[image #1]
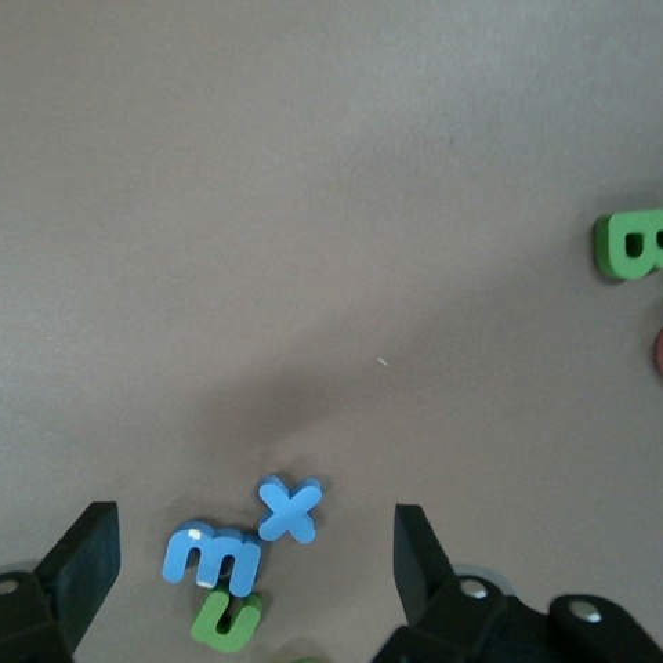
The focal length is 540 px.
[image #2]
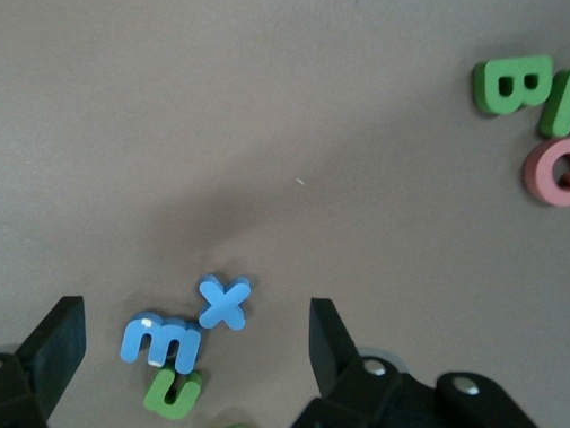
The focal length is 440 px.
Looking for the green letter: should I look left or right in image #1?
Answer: Right
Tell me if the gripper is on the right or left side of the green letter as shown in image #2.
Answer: Left
